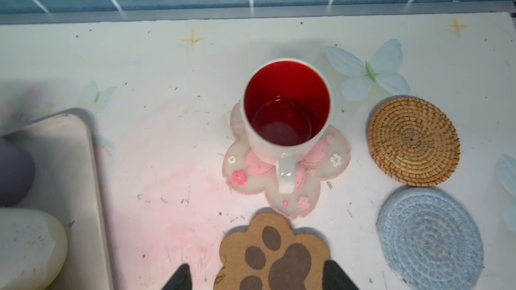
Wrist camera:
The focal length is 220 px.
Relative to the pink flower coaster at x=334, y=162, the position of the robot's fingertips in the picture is lower.
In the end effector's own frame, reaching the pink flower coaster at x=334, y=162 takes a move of 10.1 centimeters right, 5.5 centimeters down and 17.7 centimeters forward.
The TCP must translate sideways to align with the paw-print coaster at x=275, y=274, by 2.4 centimeters right.
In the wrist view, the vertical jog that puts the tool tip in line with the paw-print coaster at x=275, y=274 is 14.1 centimeters down.
